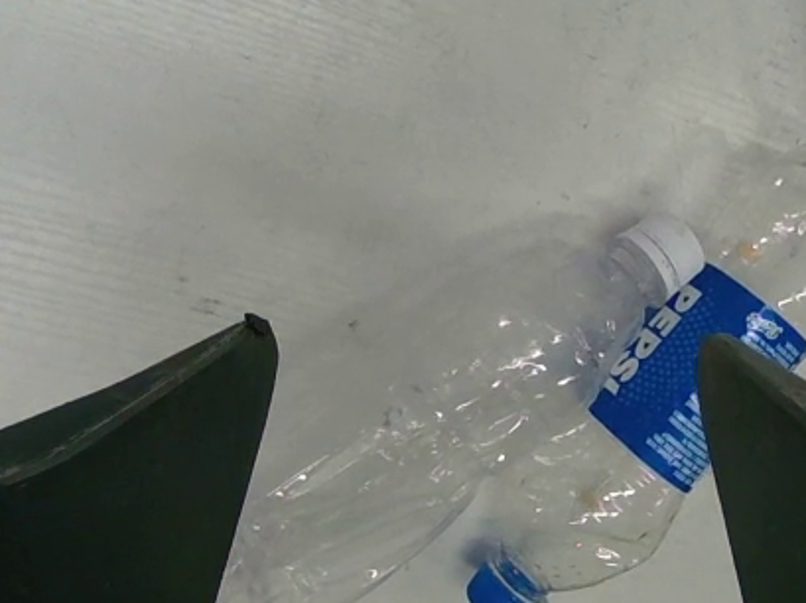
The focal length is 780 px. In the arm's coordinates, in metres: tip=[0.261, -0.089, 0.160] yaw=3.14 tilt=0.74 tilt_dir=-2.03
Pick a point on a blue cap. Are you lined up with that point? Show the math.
Blue cap: at (505, 594)
Spot straight below the gripper: (348, 215)
Gap right in the image ≈ 0.051 m
Gap up in the image ≈ -0.153 m
Image right, in the arm's axes = (cos(yaw), sin(yaw)) = (cos(3.14), sin(3.14)) = (-1.000, 0.002)
Image up, in the arm's axes = (-sin(yaw), cos(yaw)) = (-0.002, -1.000)
Move = gap right × image right + gap up × image up = 0.051 × (-1.000, 0.002) + (-0.153) × (-0.002, -1.000) = (-0.051, 0.153) m
New position = tip + move = (0.261, -0.089) + (-0.051, 0.153) = (0.210, 0.064) m
Distance to move = √((-0.051)² + 0.153²) = 0.161 m
Lined up (within 0.02 m)? 0.161 ≥ 0.02, so no
